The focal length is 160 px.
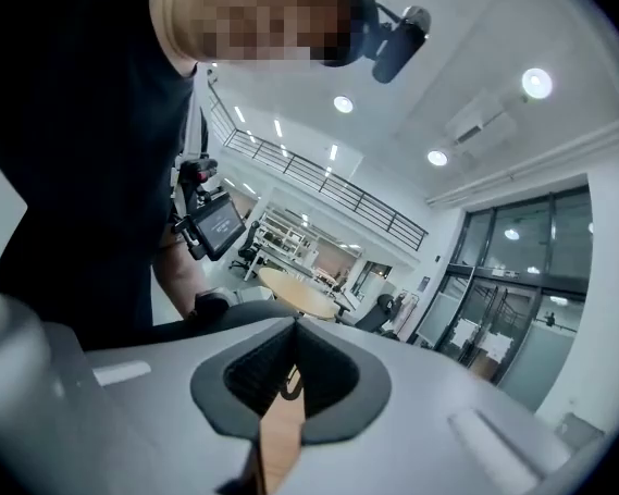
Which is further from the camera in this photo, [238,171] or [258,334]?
[238,171]

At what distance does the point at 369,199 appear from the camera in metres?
4.368

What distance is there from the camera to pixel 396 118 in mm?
2788

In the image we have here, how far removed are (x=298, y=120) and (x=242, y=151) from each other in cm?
203.8

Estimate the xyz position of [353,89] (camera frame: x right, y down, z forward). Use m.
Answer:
(0.977, -3.289, 2.583)

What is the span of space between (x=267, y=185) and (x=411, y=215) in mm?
4289

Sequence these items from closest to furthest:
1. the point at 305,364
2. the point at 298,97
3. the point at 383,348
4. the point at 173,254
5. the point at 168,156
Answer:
the point at 383,348
the point at 305,364
the point at 168,156
the point at 173,254
the point at 298,97

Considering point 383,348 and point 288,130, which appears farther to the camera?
point 288,130

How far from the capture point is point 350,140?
3.842 m

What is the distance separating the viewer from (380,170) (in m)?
4.329

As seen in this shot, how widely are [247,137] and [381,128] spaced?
13.247 ft

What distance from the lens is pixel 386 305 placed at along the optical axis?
1558mm

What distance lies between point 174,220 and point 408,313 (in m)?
4.639

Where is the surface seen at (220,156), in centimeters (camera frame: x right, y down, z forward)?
(-286.8, -295.7, 445.4)

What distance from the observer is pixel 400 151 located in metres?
3.482

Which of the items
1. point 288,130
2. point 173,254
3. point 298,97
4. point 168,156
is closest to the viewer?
point 168,156

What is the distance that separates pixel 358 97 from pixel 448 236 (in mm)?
3914

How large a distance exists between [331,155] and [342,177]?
2.645 ft

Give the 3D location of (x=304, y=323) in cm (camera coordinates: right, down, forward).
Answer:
(-0.3, 4.7, 9.8)

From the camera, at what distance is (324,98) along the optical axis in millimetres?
2959

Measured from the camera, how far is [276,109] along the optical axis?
358.4 centimetres

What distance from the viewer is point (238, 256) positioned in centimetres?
340.9

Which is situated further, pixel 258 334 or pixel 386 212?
pixel 386 212
